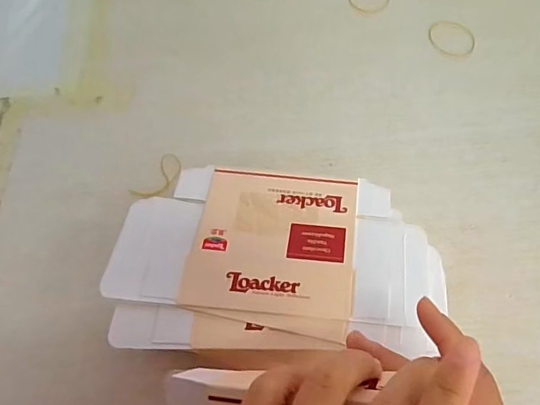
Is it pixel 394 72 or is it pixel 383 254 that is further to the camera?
pixel 394 72

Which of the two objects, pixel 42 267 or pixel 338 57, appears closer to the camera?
pixel 42 267

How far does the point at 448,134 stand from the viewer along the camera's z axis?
1.285ft

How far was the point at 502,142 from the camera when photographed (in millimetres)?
382

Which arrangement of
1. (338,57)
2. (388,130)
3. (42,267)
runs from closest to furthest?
(42,267), (388,130), (338,57)

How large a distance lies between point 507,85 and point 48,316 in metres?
0.443

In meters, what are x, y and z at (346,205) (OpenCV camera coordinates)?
(0.052, 0.002, 0.297)

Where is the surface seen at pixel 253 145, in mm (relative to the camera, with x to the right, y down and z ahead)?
(-13, -51, 406)

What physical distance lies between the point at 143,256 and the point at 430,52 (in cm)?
34.1

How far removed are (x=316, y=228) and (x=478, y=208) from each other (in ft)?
0.512

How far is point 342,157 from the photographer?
0.390 m

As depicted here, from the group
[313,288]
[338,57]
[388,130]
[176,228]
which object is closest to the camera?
[313,288]

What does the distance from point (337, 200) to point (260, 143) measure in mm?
131

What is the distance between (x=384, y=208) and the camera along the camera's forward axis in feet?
0.968

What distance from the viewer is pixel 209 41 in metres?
0.476

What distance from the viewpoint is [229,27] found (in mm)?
486

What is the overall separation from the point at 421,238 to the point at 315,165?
0.433 feet

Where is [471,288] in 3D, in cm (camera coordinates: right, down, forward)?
(15.4, 6.6, 32.2)

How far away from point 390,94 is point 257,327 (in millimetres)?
268

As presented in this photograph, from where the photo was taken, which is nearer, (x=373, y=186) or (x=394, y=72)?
(x=373, y=186)

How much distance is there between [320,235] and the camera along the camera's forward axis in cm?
28.7

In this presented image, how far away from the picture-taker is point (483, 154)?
14.81 inches

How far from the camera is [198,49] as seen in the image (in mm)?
471
